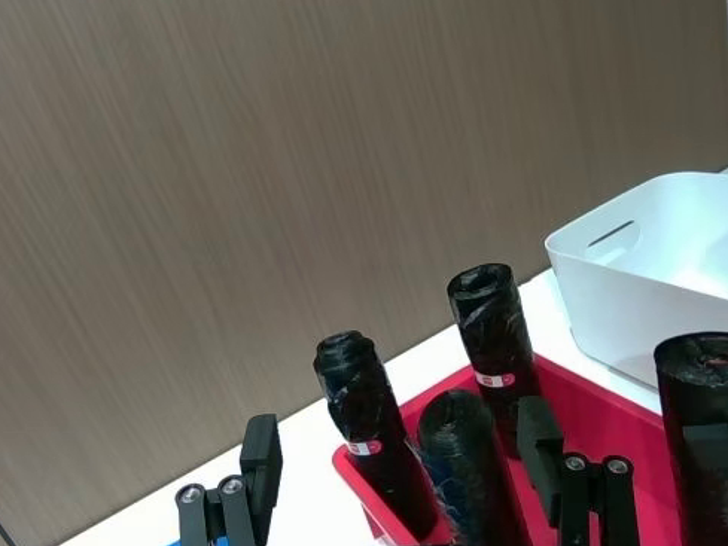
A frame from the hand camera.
**Question:** Does the spot at (386,122) or the spot at (530,377) sit farther from the camera?
(1) the spot at (530,377)
(2) the spot at (386,122)
**Answer:** 2

**Question:** From where this photo was taken, how far away is the spot at (417,240)?
(1) 915 millimetres
(2) 636 millimetres
**Answer:** 2

**Question:** Which sits further from the lens, the spot at (685,518) or the spot at (448,42)?
(1) the spot at (685,518)
(2) the spot at (448,42)
**Answer:** 2

